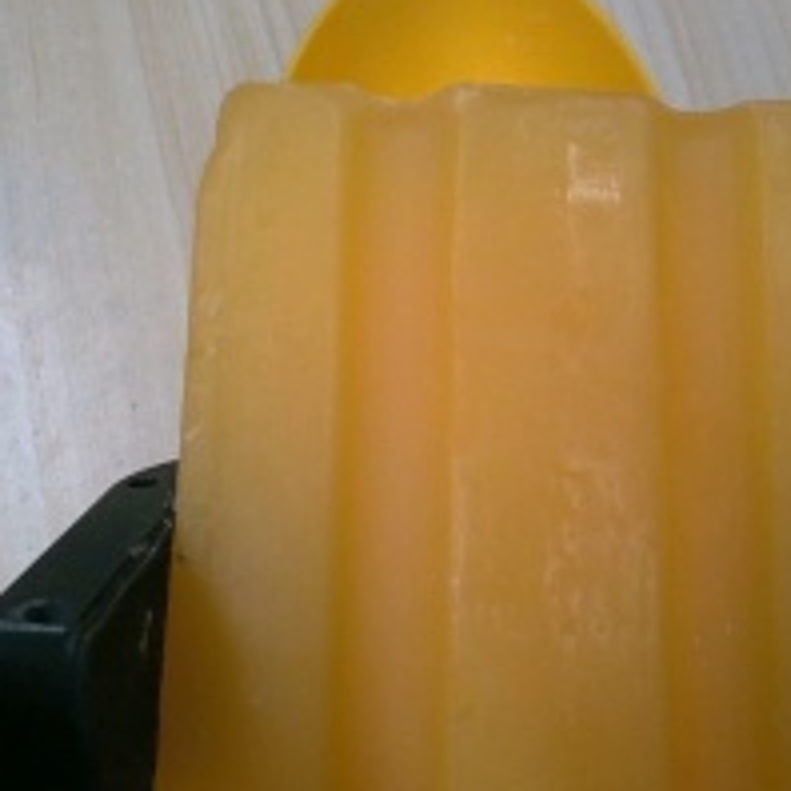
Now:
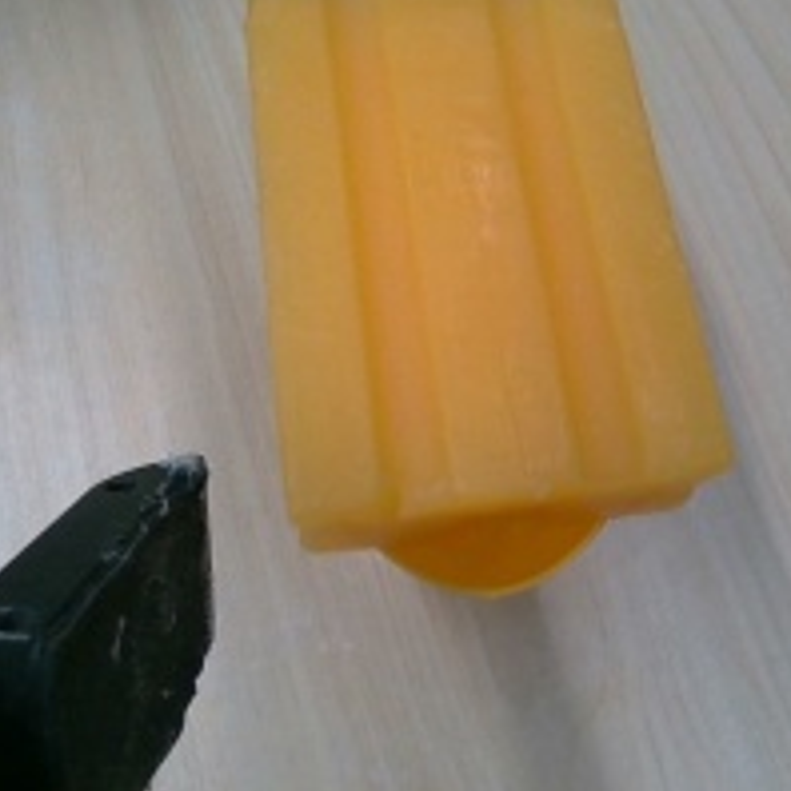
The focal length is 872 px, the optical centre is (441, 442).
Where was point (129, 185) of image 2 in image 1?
[89, 94]
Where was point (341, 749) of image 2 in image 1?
hidden
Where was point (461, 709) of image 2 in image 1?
hidden
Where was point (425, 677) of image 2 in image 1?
hidden
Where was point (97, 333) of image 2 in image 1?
[48, 274]
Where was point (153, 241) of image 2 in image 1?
[116, 165]
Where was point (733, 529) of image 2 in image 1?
hidden
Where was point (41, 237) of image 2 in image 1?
out of view
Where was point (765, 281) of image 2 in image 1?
out of view
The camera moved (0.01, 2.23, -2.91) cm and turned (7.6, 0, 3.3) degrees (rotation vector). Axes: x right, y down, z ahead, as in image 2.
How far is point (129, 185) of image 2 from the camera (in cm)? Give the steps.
Same point in image 1: (89, 94)
Lens distortion: small
With the camera's turn undone = (89, 94) rotated by (-7.6, 0, -3.3) degrees = (88, 242)
Parallax in y = 242 - 185 = 57 px
Pixels from centre = 242 - 442 = -200 px
Depth = (focal length * move down - pixels from centre * move ahead) / parallax = (872 * 2.23 - (-200) * (-2.91)) / 57 = (1944.56 - 582) / 57 = 1362.56 / 57 = 23.9 cm
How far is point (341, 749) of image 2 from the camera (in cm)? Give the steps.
Same point in image 1: hidden, so can't triangulate
Depth by eye: about 20.2 cm
